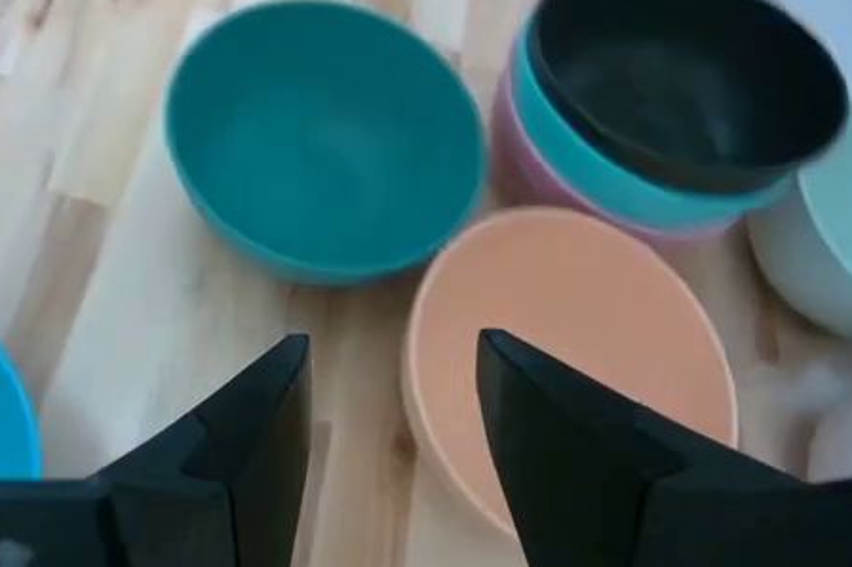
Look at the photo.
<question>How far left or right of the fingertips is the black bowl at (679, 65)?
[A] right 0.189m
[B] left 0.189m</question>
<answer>[A] right 0.189m</answer>
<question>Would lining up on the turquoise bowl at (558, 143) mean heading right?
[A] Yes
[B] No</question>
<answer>[A] Yes</answer>
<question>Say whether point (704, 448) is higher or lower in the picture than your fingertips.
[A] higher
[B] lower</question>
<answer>[B] lower</answer>
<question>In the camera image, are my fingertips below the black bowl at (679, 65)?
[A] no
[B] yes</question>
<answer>[B] yes</answer>
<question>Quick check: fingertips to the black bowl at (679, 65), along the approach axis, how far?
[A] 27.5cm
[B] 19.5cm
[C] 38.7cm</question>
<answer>[A] 27.5cm</answer>
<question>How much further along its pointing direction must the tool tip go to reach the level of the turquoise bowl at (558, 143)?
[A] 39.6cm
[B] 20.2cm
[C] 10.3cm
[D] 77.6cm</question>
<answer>[B] 20.2cm</answer>
